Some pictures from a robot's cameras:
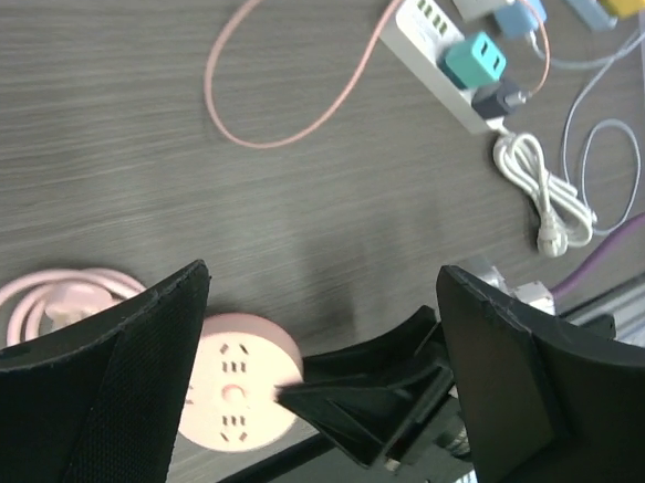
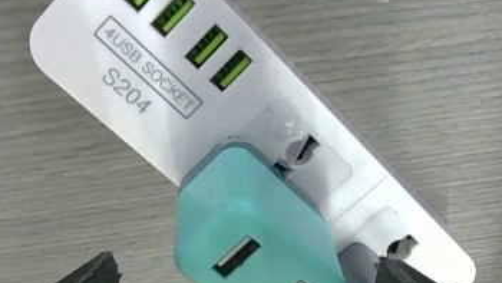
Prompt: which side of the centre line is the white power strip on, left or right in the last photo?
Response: left

